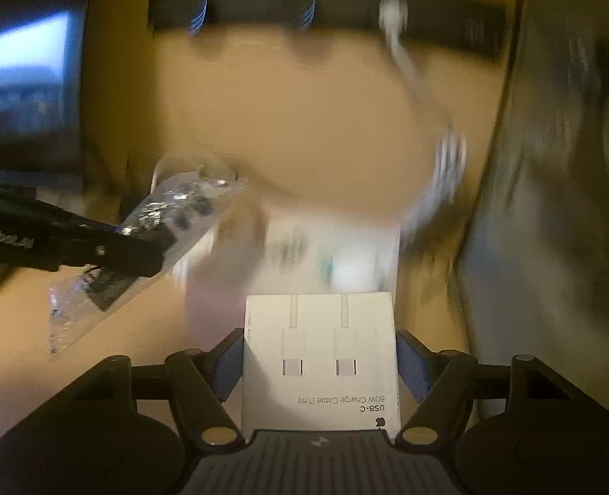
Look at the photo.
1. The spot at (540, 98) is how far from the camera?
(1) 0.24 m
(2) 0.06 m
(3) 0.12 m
(1) 0.24 m
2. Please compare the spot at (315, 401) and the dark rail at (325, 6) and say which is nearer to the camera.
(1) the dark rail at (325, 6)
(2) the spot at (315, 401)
(2) the spot at (315, 401)
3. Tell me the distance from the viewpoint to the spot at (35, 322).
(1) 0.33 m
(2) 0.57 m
(1) 0.33 m
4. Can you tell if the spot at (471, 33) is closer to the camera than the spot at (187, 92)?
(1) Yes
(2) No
(1) Yes
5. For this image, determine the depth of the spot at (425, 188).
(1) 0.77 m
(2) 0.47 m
(2) 0.47 m
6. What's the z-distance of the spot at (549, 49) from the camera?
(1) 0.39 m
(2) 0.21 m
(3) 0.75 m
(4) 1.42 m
(2) 0.21 m
